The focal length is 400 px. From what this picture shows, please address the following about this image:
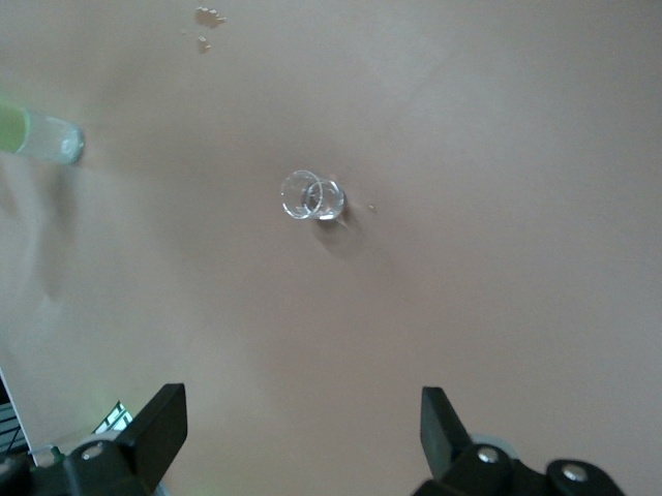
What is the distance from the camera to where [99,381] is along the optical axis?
0.636 metres

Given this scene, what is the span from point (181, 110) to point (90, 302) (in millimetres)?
349

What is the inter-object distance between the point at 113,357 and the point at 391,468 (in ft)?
1.507

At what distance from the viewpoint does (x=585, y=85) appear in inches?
13.48

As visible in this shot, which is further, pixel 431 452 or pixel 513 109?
pixel 513 109

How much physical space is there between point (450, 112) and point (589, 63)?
12.0 cm

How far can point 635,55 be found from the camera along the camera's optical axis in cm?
32.7

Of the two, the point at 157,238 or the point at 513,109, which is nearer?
the point at 513,109

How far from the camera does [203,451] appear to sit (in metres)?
0.532

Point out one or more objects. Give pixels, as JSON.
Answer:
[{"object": "tiny clear glass tumbler", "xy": [313, 195]}]

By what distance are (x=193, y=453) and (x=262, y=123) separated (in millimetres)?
448

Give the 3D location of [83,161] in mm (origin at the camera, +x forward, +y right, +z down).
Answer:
(672, -423, -149)

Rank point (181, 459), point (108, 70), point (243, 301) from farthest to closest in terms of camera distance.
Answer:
point (108, 70) → point (181, 459) → point (243, 301)

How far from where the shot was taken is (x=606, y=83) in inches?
13.22

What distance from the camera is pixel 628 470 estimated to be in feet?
1.055

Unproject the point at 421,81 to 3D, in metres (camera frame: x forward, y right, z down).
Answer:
(0.409, 0.090, -0.173)

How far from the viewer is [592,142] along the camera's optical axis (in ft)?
1.113

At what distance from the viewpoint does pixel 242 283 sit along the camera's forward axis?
1.667 feet
